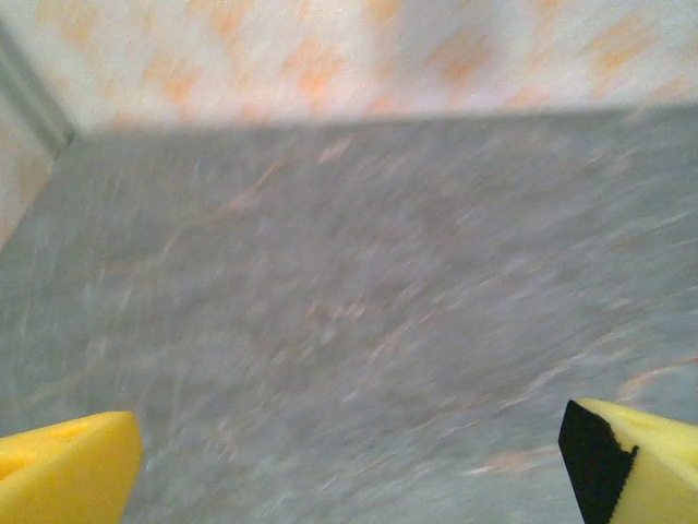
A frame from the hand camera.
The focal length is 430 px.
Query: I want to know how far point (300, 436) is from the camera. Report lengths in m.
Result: Depth: 0.242 meters.
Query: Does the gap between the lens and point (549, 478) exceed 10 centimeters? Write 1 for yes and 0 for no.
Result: 1
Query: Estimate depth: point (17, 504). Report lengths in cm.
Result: Roughly 6.1 centimeters from the viewpoint.
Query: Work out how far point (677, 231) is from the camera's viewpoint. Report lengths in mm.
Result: 304 millimeters.
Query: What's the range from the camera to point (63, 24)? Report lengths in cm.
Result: It's roughly 38.9 centimeters from the lens.
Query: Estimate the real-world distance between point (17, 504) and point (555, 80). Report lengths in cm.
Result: They're about 48.3 centimeters apart.
